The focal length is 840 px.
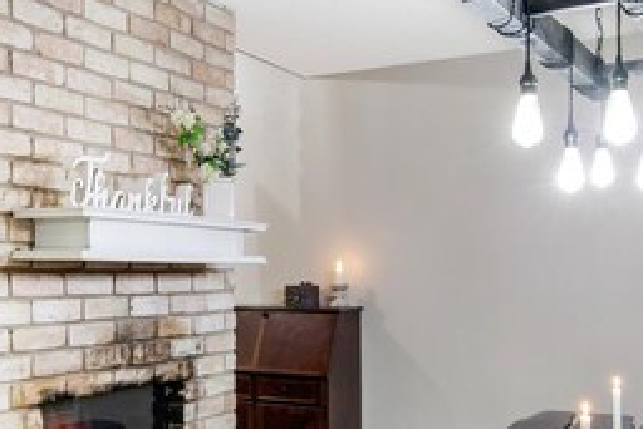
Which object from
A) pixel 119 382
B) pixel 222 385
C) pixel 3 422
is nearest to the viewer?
pixel 3 422

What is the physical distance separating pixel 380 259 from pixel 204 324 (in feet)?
4.86

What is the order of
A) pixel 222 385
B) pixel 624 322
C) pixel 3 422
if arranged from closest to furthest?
pixel 3 422 → pixel 222 385 → pixel 624 322

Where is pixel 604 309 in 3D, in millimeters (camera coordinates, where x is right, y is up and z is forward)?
(1281, -450, 3928)

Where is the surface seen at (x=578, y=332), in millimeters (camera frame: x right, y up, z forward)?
(1185, -560, 3967)

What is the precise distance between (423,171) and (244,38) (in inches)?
45.1

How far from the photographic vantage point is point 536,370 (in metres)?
4.03

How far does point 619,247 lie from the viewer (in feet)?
12.9

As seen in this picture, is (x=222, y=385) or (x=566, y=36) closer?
(x=566, y=36)

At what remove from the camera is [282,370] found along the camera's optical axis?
13.4 feet

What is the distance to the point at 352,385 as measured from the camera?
14.0ft

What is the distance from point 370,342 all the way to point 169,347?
1666mm

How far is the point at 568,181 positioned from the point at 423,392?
6.65 ft

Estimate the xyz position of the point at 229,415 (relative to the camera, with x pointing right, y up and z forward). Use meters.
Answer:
(-0.37, -0.80, 3.23)

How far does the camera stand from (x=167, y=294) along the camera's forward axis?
2989 millimetres

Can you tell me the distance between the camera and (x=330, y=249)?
4578mm

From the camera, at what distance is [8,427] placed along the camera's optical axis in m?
2.27

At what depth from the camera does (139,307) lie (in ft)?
9.32

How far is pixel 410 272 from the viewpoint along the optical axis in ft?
14.3

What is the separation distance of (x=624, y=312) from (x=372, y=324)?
1218mm

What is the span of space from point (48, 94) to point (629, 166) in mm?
2633

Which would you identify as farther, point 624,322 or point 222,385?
point 624,322
